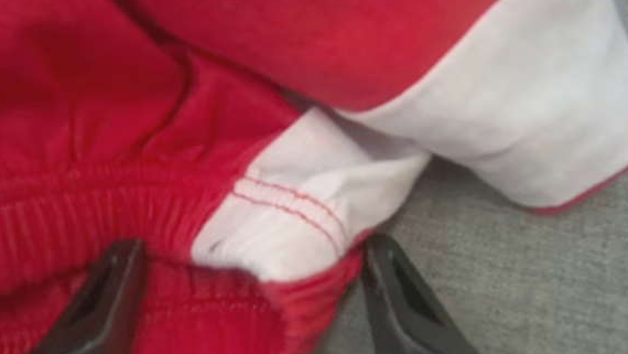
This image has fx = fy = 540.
camera depth of the point at (106, 270) = 9 cm
the point at (543, 267) depth (from camera) = 9 cm
Distance (the point at (387, 99), the point at (114, 222)) = 5 cm
the point at (612, 344) distance from lens = 8 cm
the point at (387, 99) distance from viewpoint = 9 cm
